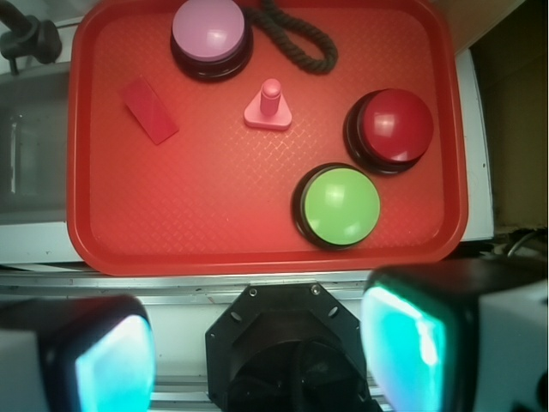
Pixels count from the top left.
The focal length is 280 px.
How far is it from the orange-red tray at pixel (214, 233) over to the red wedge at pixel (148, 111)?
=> Around 14.2 cm.
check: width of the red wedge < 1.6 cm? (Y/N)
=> N.
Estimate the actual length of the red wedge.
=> Around 6.6 cm.
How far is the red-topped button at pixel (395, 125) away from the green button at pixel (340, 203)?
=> Around 9.1 cm.
